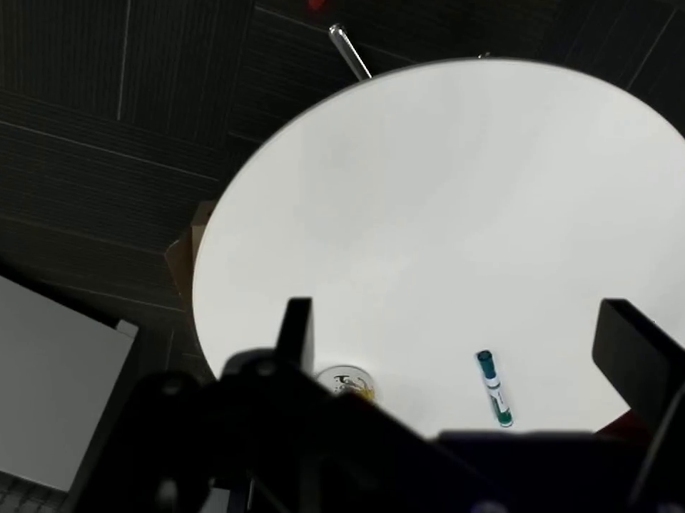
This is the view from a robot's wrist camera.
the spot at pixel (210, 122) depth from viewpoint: 46.6 inches.
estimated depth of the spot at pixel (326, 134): 19.1 inches.
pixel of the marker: (494, 389)
